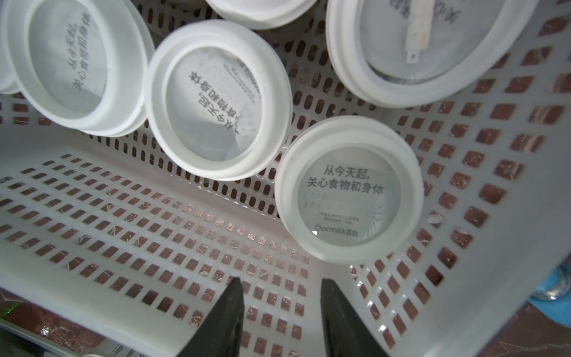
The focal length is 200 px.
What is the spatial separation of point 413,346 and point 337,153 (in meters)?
0.090

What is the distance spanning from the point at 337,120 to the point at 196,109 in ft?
0.238

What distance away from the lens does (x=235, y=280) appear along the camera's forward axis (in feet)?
0.297

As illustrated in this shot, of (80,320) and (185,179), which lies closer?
(80,320)

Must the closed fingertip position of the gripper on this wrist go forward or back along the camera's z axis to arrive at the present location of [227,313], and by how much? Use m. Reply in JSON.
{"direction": "back", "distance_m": 0.023}

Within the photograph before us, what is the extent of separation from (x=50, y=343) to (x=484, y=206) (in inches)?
21.10

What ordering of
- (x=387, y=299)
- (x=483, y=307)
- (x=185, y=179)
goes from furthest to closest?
(x=185, y=179), (x=387, y=299), (x=483, y=307)

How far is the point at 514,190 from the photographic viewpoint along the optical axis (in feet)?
0.242

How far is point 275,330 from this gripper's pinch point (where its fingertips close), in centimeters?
5.6

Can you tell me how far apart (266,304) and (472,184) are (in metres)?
0.135

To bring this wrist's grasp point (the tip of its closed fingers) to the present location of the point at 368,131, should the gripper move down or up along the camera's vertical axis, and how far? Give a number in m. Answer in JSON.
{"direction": "up", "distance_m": 0.069}

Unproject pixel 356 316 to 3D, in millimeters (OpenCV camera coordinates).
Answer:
(26, 46, 70)

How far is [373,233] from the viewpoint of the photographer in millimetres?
104

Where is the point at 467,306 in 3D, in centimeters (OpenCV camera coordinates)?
(7.5, 4.9, 8.0)

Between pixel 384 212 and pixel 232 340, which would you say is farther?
pixel 384 212

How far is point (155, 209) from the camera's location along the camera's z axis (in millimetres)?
173

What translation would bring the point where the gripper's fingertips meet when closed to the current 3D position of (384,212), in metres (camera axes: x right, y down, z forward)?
(0.052, -0.033, 0.007)

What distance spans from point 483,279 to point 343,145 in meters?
0.072

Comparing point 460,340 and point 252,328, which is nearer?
point 460,340

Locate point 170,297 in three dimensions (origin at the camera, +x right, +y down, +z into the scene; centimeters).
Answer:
(-7.0, 7.2, 12.7)

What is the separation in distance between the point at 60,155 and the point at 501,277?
1.024 feet

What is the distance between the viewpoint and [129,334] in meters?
0.111

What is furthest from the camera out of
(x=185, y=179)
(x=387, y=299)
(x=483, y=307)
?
(x=185, y=179)

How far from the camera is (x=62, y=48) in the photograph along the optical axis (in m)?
0.105

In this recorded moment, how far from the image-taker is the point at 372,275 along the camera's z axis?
0.128m

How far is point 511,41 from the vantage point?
0.237 ft

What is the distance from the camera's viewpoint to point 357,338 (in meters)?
0.061
